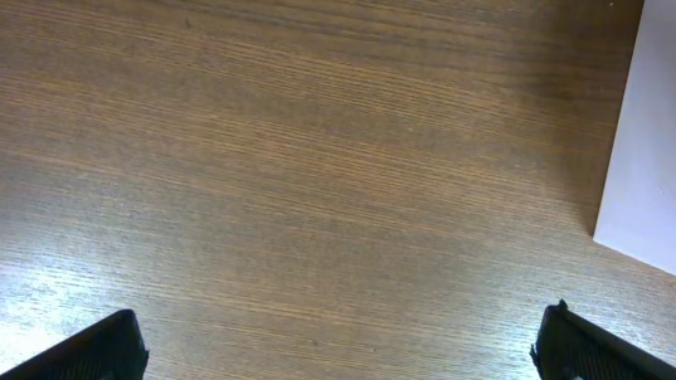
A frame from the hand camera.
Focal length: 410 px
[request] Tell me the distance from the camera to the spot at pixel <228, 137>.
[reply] about 25.6 centimetres
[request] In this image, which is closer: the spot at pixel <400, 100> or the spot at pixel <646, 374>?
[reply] the spot at pixel <646, 374>
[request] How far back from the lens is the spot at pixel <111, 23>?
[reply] about 24.7 centimetres
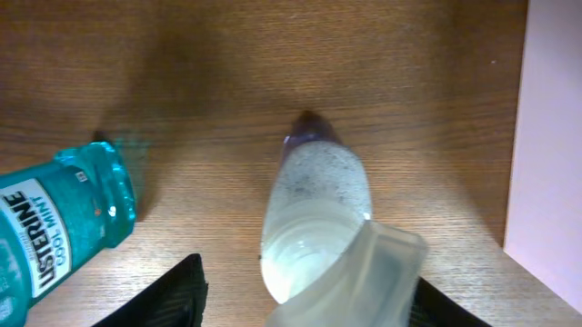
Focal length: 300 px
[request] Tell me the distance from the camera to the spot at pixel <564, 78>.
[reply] about 16.8 centimetres
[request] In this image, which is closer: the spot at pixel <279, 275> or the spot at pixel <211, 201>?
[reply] the spot at pixel <279, 275>
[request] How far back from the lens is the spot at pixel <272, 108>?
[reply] about 21.5 centimetres
